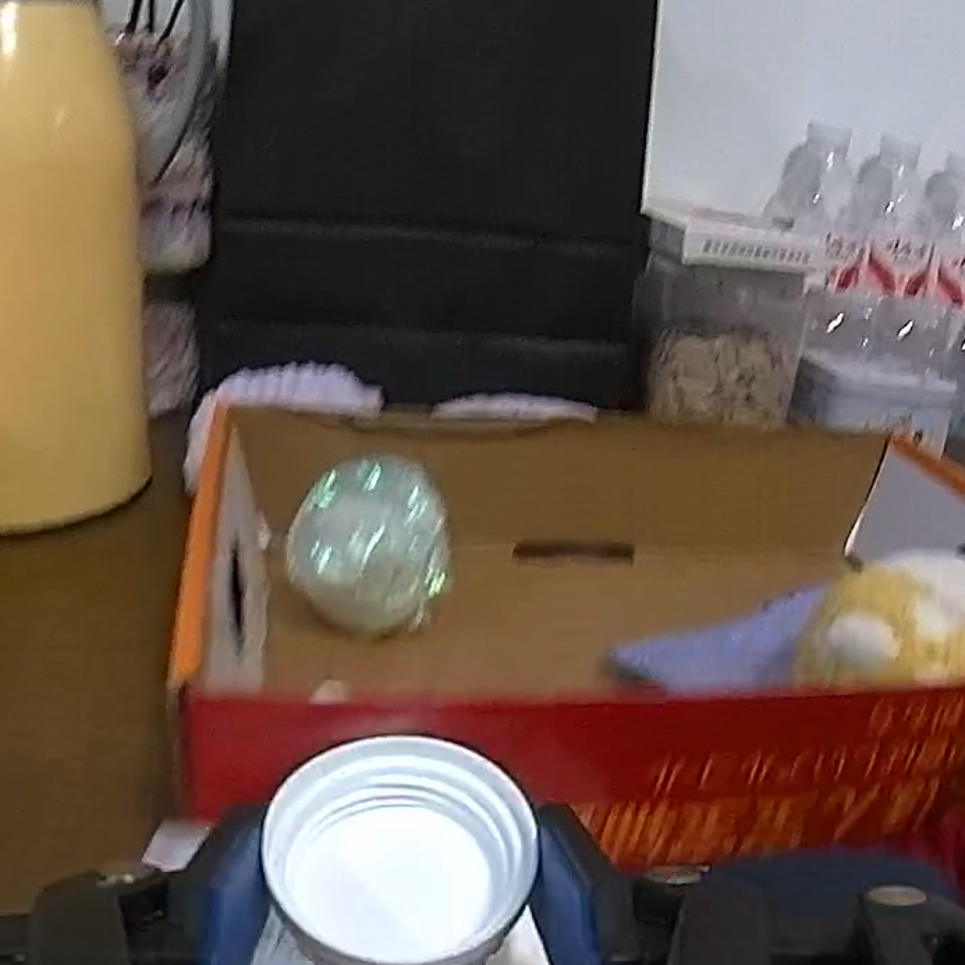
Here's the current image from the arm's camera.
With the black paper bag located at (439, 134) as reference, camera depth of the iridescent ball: closer.
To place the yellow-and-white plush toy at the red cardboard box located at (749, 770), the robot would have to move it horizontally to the left in the image.
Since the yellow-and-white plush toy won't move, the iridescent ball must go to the right in the image to meet it.
